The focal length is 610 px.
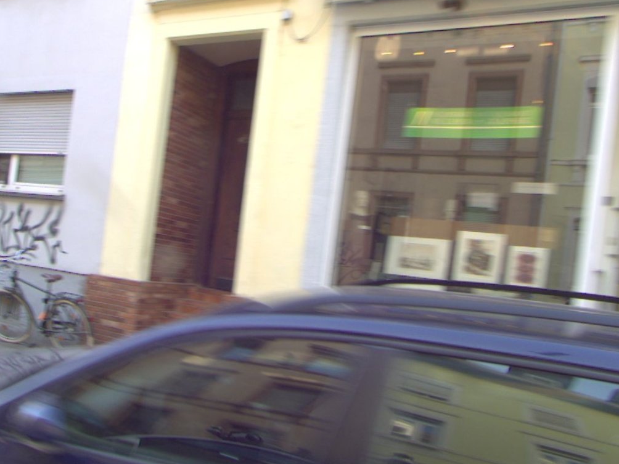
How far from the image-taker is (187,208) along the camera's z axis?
23.9 ft

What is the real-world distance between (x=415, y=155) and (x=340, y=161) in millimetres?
5193

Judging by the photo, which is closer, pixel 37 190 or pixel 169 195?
pixel 169 195

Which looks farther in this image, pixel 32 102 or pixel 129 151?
pixel 32 102

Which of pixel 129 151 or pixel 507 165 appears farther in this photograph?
pixel 507 165

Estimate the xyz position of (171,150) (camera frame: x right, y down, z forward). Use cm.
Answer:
(-160, -91, 694)

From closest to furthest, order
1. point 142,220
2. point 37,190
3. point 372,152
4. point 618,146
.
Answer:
point 618,146 → point 142,220 → point 37,190 → point 372,152

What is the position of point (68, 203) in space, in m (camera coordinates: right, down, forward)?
(-2.97, -0.34, 7.20)

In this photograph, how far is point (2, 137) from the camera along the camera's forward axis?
796 centimetres

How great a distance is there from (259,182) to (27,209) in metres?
3.40

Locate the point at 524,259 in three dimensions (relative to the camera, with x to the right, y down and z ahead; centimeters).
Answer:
(182, 23, 547)

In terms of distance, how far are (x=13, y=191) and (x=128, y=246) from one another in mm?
2323

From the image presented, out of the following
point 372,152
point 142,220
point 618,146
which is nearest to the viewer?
point 618,146

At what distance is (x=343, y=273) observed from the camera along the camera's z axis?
20.7ft

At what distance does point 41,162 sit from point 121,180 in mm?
1630

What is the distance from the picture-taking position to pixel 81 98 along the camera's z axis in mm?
7308

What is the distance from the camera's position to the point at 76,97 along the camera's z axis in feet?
24.0

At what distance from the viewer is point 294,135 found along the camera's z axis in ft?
19.7

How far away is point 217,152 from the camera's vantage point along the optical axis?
761 cm

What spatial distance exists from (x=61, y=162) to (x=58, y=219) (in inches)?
31.4

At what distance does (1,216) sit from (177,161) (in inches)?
104

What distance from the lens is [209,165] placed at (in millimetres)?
7598

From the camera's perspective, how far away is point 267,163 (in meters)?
6.10
